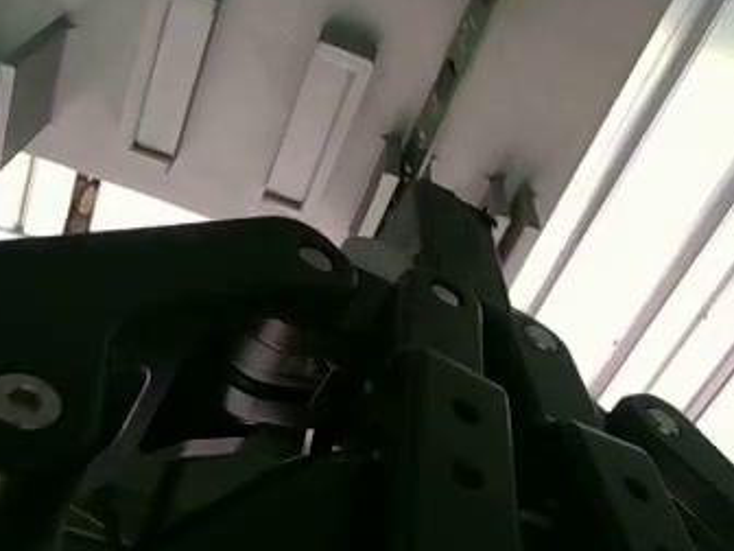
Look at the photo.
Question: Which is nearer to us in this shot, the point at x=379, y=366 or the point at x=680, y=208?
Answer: point at x=379, y=366

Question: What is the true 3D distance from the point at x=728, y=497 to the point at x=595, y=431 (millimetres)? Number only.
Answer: 22

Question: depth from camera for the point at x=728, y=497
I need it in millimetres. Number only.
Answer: 110

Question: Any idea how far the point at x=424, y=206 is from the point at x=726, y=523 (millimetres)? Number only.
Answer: 77

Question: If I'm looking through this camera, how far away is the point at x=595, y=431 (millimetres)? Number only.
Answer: 103

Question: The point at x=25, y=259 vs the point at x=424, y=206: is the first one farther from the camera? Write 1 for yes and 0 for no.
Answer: 0

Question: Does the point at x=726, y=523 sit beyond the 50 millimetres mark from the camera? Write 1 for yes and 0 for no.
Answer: 1

